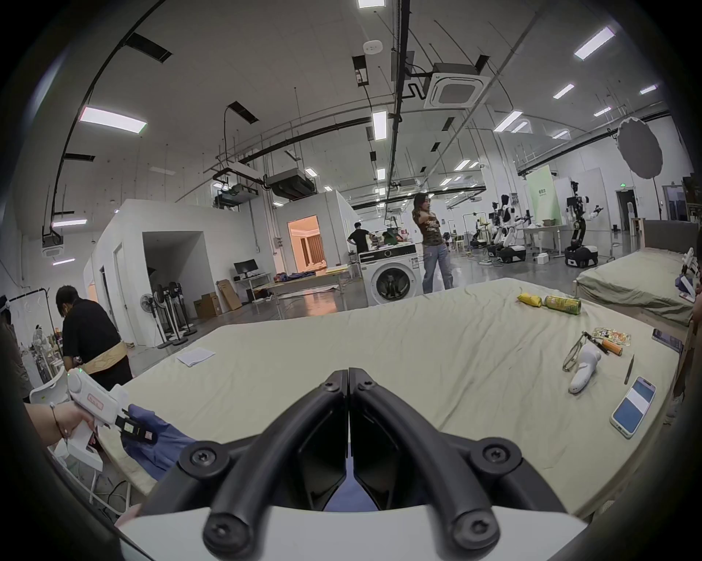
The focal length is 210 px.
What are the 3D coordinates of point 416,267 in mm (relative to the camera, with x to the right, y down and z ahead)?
(663, -134, 2052)

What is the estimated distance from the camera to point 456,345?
1.822ft

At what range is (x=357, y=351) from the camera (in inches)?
26.70

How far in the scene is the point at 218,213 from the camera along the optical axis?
5.267 meters

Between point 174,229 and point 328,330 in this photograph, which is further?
point 174,229

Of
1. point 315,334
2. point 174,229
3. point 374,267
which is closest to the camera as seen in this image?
point 315,334

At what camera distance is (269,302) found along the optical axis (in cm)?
545.2

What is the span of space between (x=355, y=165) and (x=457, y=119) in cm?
494.2

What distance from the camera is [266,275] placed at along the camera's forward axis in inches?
255.56

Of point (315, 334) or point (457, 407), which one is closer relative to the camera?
point (457, 407)

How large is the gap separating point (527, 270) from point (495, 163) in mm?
4573

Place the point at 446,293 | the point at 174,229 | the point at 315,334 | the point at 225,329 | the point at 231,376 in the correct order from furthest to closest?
the point at 174,229 > the point at 225,329 > the point at 446,293 > the point at 315,334 > the point at 231,376

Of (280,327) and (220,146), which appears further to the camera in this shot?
(220,146)

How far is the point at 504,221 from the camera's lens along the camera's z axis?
3871 millimetres

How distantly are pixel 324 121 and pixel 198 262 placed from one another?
573.0 centimetres

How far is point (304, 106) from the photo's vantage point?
4401 millimetres

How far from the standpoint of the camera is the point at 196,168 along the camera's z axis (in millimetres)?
5528

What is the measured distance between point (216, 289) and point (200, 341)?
478.8 cm

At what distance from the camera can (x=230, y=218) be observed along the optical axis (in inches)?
226.90

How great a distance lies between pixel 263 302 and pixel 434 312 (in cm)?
571.7

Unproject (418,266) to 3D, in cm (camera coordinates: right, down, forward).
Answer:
(68.7, -15.3, 205.0)

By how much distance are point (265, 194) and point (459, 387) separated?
25.103 feet

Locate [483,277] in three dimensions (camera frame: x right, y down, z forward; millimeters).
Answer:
(2505, -76, 3456)
